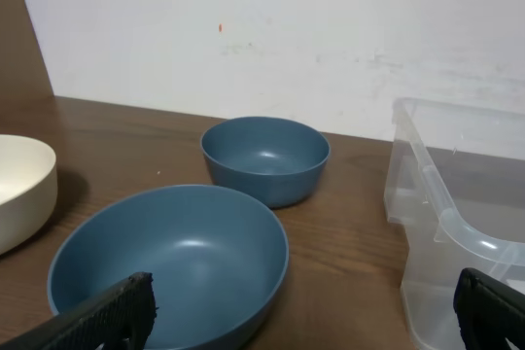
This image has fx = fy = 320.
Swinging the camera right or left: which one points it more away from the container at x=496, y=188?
left
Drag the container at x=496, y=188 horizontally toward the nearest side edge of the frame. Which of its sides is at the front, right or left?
right
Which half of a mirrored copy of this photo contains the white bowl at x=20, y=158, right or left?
right
